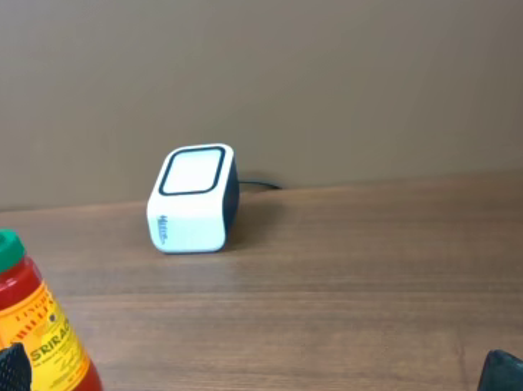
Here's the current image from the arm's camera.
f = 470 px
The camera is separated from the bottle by 263 millimeters.
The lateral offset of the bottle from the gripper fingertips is 139 millimeters to the left.
